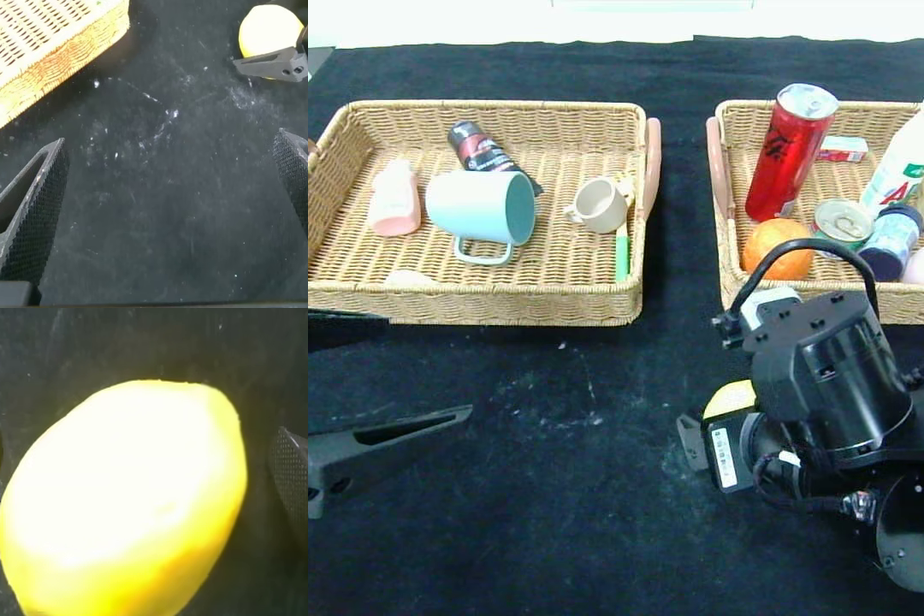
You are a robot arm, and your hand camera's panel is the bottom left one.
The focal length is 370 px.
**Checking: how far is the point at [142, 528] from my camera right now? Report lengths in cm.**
8.2 centimeters.

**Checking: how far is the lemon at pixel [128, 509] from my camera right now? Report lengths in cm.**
8.3 centimeters.

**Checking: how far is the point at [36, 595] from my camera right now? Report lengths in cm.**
8.5 centimeters.

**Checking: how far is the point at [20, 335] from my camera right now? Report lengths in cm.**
13.4 centimeters.

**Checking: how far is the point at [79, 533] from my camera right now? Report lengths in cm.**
8.3 centimeters.

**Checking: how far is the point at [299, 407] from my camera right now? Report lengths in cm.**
14.4 centimeters.

